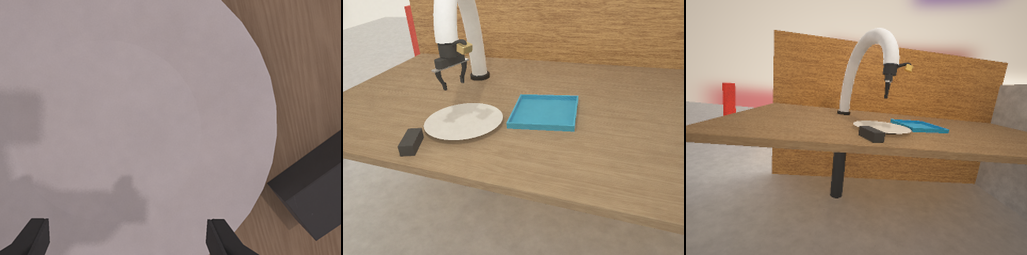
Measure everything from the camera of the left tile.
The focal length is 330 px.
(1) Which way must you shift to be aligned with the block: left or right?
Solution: right
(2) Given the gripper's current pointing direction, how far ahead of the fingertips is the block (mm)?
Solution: 111 millimetres
